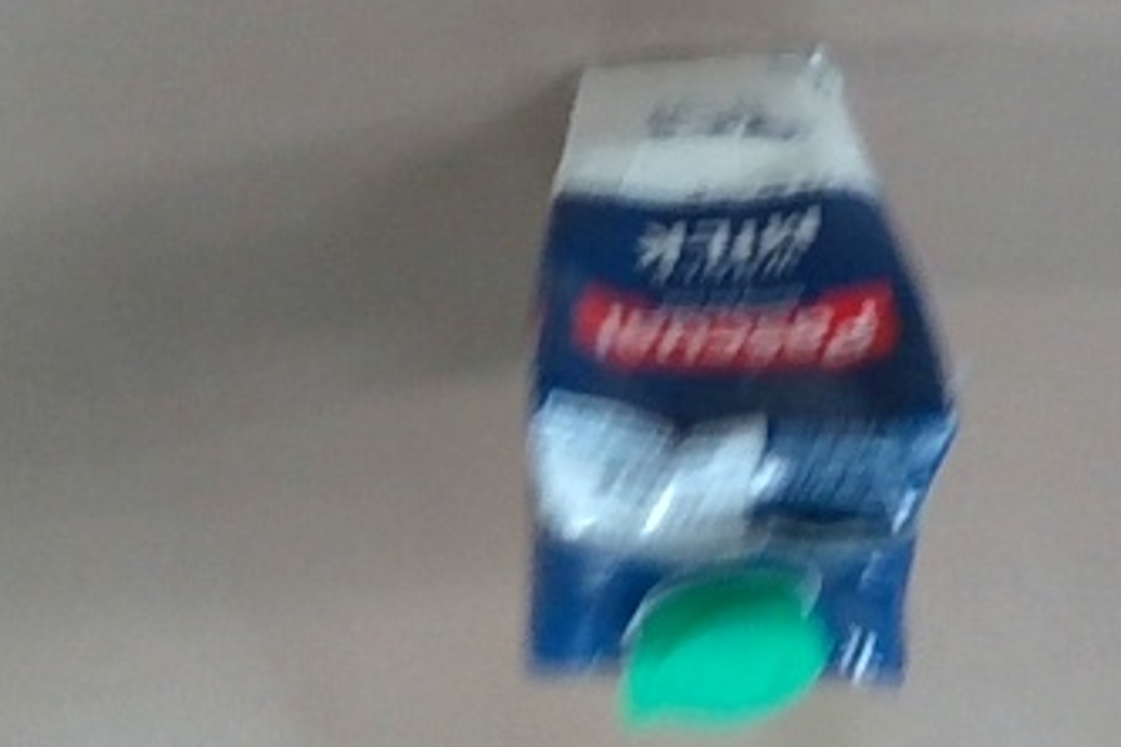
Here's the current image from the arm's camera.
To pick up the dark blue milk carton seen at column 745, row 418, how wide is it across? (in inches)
roughly 2.6 inches
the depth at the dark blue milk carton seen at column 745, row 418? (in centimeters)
roughly 20.6 centimeters
